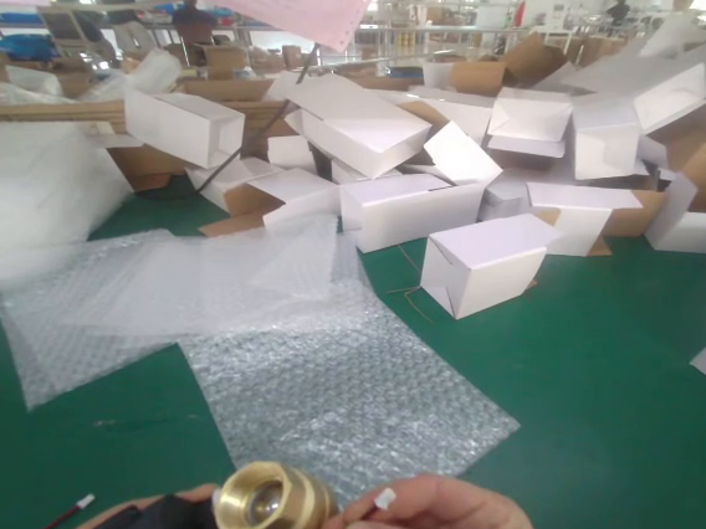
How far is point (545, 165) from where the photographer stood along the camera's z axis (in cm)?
55.2

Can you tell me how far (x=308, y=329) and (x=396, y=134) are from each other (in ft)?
1.07

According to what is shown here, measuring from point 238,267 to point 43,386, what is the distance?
20.8cm

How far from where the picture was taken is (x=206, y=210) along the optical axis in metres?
0.78

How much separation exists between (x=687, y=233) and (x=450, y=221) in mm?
321

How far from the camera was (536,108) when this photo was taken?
0.52 metres

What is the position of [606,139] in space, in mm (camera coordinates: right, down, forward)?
(346, -224, 477)

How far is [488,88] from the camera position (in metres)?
0.70

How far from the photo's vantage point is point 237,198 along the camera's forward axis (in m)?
0.62

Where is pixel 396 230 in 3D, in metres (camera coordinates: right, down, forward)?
(0.062, -0.063, 0.534)

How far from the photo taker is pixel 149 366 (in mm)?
412

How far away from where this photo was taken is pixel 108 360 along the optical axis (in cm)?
41.9

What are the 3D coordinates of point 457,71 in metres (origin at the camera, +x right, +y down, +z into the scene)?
(0.203, -0.496, 0.689)

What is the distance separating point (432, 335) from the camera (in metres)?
0.45

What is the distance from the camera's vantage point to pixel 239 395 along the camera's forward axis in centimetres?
37.9

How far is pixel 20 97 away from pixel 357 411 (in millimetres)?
790
